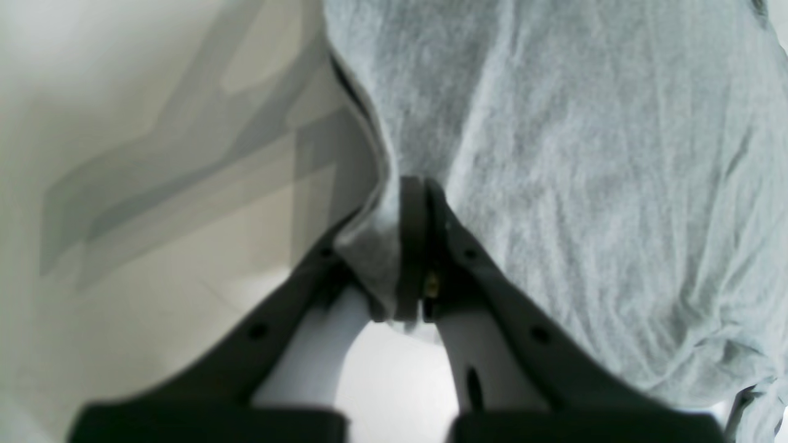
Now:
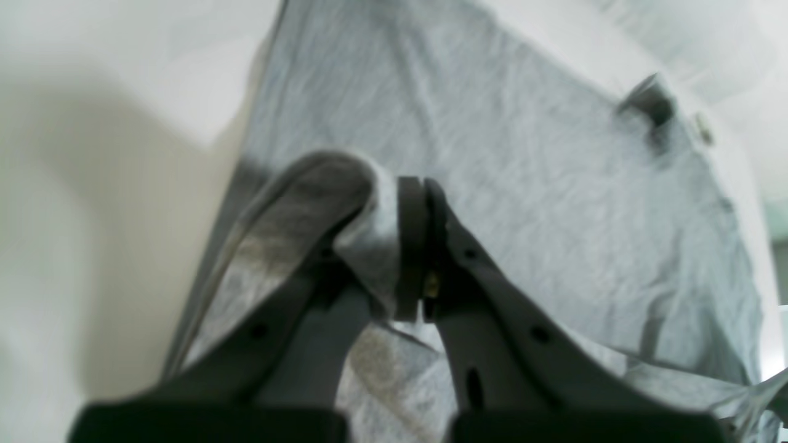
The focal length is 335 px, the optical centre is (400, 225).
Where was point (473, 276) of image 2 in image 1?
on the gripper
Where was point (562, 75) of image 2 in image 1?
out of view
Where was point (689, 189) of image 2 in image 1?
out of view
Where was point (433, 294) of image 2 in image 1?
on the gripper
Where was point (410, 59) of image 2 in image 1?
out of view
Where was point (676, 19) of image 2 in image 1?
out of view
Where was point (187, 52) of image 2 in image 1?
out of view
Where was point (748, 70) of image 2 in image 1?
out of view
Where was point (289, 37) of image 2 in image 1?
out of view
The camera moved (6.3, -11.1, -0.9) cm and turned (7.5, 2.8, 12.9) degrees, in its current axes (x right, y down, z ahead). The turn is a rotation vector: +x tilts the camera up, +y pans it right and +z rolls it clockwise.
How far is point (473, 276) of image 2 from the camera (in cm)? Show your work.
Same point in image 1: it moves with the camera, so can't triangulate
Depth ≈ 8.1 cm
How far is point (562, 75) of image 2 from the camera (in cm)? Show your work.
Same point in image 1: out of view, so can't triangulate
Depth ≈ 36.0 cm
